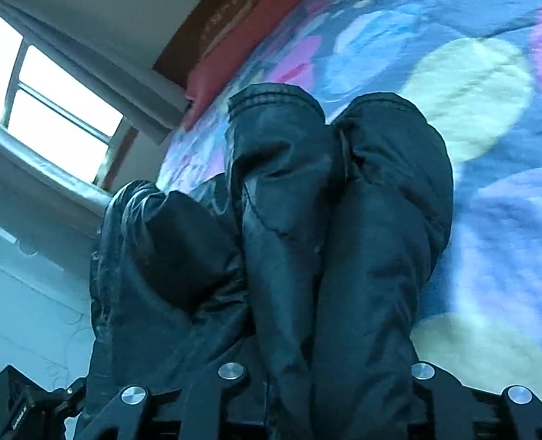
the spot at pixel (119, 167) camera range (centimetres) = 215.2
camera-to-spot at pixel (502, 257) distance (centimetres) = 10.1
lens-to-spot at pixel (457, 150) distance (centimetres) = 14.3
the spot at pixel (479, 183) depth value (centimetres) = 12.4
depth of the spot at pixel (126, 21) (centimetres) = 148.9
